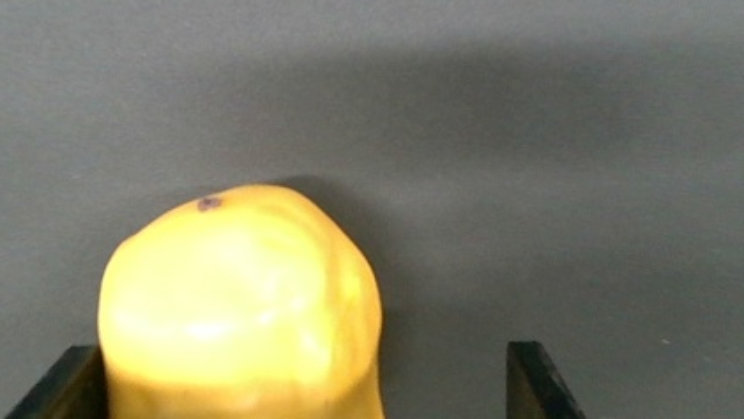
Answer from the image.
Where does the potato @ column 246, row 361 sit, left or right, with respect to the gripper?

Left.

